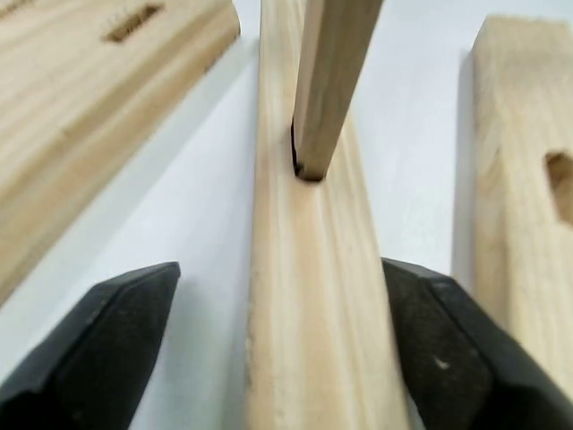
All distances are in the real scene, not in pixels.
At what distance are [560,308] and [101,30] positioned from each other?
9.81 inches

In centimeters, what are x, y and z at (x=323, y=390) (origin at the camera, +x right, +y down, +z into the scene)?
(1.0, 3.8, 6.8)

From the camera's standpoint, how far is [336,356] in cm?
7.3

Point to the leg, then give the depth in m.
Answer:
[313, 268], 0.081 m

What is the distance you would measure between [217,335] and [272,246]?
0.040 m

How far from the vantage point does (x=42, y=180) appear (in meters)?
0.111

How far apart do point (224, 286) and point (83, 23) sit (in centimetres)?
18.7

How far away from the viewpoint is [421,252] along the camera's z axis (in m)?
0.112

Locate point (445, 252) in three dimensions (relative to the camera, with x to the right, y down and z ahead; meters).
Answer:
(0.067, 0.006, 0.112)

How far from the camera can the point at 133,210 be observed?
128mm

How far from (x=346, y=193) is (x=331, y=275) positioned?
0.098 feet

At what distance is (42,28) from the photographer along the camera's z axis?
0.161m

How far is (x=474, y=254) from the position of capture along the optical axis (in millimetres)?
110

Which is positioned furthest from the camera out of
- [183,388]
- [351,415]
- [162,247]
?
[162,247]

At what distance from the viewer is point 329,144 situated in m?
0.080

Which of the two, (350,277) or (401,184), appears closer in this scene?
(350,277)

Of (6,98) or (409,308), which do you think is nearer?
(409,308)

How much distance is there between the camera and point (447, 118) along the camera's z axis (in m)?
0.151
